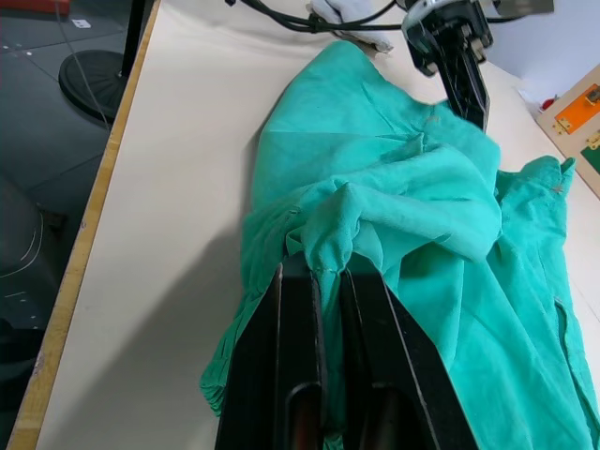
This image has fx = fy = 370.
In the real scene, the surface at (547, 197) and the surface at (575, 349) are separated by 5.2 in, point to point.
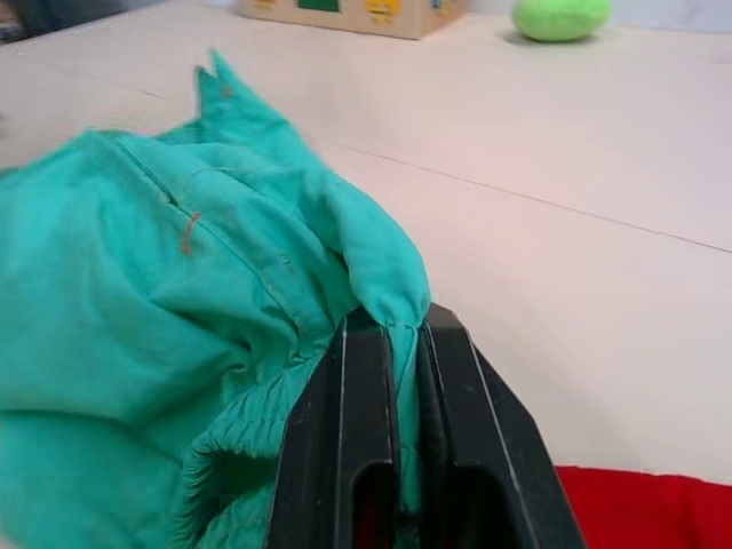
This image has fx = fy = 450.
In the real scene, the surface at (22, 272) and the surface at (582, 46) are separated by 20.4 in, point to point.
